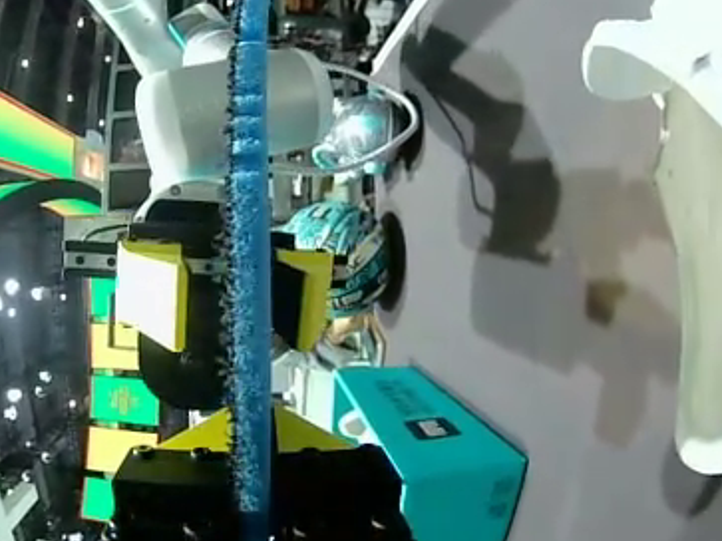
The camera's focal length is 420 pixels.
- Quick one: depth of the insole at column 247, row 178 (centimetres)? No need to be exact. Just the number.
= 8
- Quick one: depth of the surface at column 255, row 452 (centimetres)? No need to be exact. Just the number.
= 7
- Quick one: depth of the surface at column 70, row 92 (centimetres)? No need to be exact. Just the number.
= 504
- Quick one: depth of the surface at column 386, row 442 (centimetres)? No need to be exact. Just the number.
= 43
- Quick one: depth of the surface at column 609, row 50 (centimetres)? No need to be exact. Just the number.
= 10
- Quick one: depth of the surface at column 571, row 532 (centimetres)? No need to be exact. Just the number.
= 29
